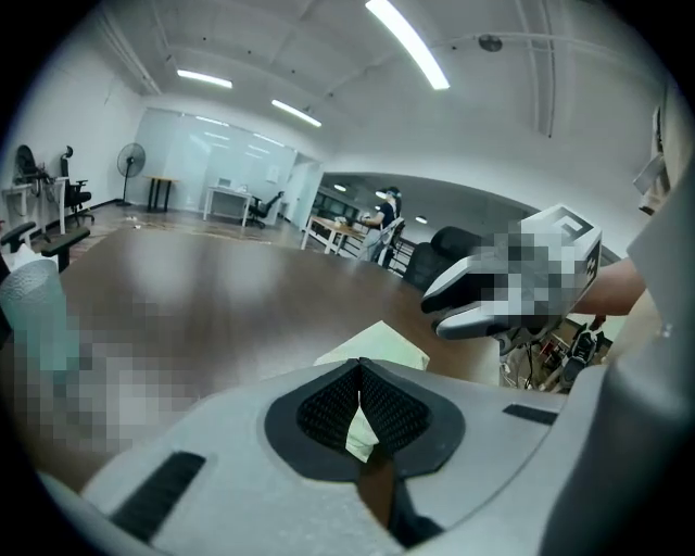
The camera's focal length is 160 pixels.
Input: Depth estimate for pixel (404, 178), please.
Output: The depth is 278.3 centimeters.
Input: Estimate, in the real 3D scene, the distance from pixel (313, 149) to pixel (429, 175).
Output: The distance is about 344.6 centimeters.
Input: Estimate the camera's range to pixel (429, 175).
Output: Estimated at 229.1 centimeters.
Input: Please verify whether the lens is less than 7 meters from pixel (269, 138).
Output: yes
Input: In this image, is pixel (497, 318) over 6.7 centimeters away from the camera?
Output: yes
